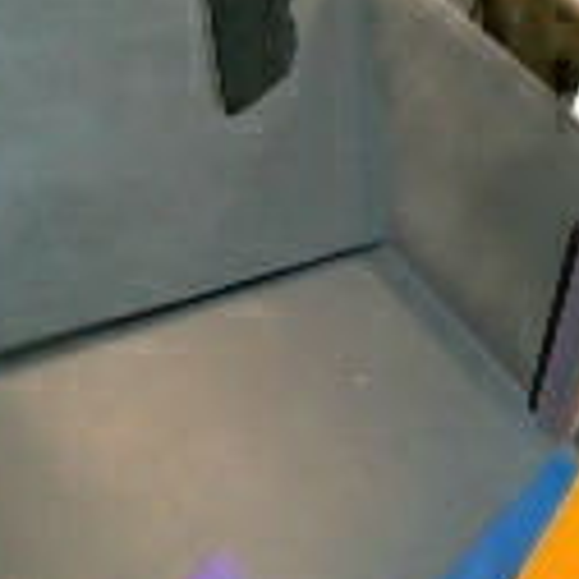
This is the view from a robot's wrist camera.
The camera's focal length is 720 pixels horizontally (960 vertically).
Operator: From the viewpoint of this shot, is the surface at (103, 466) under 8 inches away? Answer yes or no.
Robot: no
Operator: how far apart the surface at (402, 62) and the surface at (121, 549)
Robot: 15.8 inches
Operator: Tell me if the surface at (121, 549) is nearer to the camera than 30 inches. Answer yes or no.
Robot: yes
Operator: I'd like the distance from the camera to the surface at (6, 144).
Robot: 15.7 inches
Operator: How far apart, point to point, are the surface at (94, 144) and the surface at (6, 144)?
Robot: 2.0 inches
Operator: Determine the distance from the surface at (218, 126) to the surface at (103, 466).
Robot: 8.1 inches
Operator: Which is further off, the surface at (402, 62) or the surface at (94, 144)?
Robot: the surface at (402, 62)
